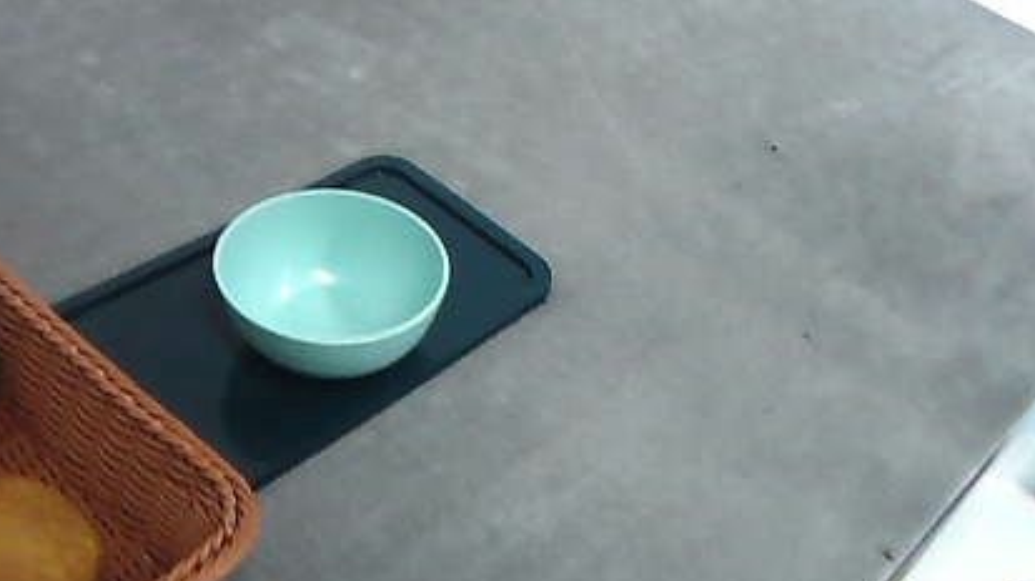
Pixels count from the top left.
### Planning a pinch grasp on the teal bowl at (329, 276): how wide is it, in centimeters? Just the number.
11.8

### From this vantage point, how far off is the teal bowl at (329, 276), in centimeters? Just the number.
65.1

